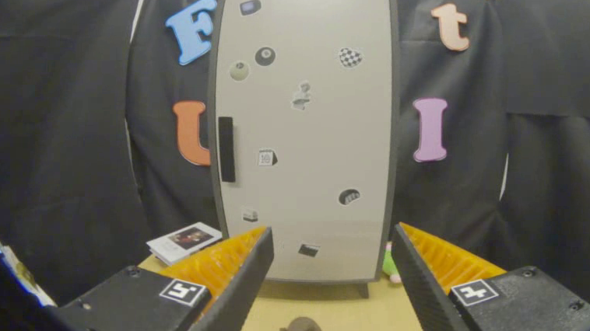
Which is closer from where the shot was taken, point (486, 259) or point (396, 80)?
point (396, 80)

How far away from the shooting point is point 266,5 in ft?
1.42

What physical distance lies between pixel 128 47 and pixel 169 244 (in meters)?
1.01

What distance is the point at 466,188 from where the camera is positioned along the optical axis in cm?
102.2

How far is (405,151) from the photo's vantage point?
101.3 centimetres

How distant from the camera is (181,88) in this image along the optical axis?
1000mm

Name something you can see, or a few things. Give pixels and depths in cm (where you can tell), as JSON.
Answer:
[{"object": "dark vertical handle", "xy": [226, 149], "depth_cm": 51.8}, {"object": "wooden floor", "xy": [368, 330]}, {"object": "tall pale shoe cabinet", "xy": [306, 128], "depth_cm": 49.3}]

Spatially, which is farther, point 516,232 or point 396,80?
point 516,232

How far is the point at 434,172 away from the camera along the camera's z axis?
1025 millimetres

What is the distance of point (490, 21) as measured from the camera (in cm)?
79.4

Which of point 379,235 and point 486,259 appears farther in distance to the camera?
point 486,259

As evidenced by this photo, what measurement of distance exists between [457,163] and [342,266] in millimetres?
805

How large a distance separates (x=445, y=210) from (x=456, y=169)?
243 mm

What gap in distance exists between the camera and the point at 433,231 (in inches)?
43.68

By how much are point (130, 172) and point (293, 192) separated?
93.9 cm

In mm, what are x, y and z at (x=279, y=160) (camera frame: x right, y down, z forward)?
(-31, -11, 519)

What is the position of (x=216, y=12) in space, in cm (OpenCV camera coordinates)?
(-19.0, -38.0, 45.0)

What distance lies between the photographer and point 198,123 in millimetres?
1009
